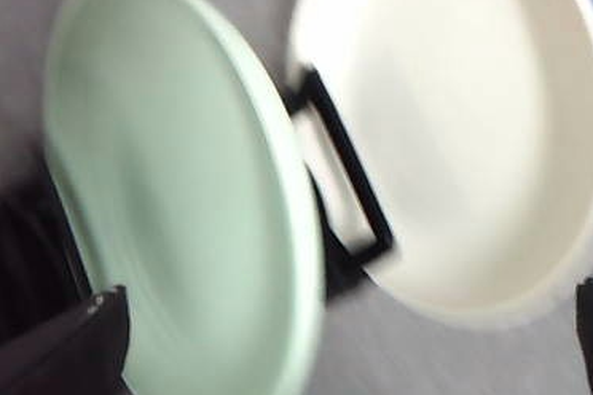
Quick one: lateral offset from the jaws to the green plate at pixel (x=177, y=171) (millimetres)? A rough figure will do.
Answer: 76 mm left
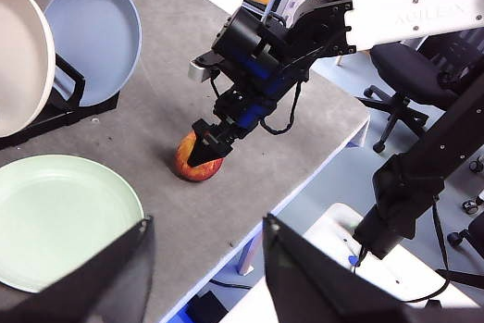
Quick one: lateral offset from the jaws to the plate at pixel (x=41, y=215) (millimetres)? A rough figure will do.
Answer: 206 mm left
